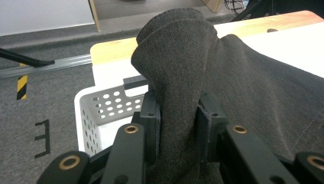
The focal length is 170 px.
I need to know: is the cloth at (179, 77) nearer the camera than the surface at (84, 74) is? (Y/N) Y.
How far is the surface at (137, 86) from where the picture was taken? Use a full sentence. Looking through the camera, the surface at (137, 86) is about 24.4 cm away.
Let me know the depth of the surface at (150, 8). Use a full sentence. In camera coordinates, the surface at (150, 8) has a depth of 166.7 cm.
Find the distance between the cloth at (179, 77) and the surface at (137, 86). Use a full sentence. A straight line from the cloth at (179, 77) to the surface at (137, 86) would be 16.5 cm long.
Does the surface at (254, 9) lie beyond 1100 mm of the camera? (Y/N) Y.
